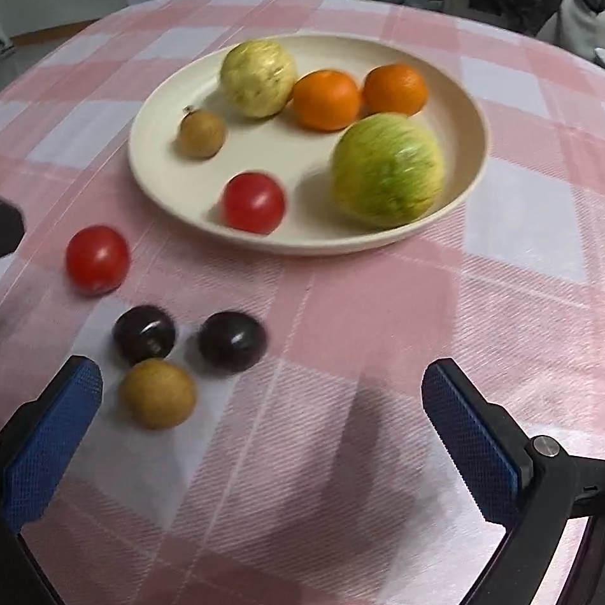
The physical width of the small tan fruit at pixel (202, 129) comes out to 24 mm.
